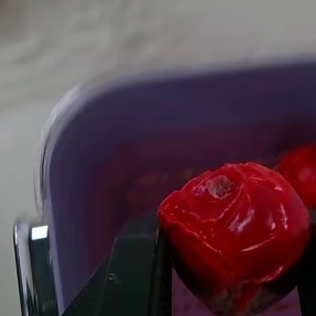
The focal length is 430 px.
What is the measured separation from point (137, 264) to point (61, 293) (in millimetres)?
79

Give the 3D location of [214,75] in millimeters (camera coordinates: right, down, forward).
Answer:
(20, -29, 153)

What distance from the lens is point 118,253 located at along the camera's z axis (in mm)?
71

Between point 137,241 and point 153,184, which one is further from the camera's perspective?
point 153,184

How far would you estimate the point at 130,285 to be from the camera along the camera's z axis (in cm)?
6.4

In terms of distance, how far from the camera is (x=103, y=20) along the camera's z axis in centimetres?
26.4

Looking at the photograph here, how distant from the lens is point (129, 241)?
7.4 cm

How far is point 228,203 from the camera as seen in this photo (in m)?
0.079

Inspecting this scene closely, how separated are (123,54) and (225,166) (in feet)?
0.607

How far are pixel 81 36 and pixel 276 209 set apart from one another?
0.697 feet

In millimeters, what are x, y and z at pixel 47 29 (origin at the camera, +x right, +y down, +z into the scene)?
(-64, -74, 263)

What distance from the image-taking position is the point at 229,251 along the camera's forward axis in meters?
0.073

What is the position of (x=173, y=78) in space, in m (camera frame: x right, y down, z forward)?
(0.005, -0.027, 0.150)

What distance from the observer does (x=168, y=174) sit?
0.691 feet

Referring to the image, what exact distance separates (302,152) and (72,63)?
140 millimetres

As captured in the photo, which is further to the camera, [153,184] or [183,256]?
[153,184]

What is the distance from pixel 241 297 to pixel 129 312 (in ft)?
0.078

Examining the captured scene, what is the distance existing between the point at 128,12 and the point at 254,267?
222 millimetres

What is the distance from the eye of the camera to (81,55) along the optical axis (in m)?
0.259

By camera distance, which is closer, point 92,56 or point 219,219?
point 219,219

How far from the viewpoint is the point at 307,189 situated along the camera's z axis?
0.633 feet
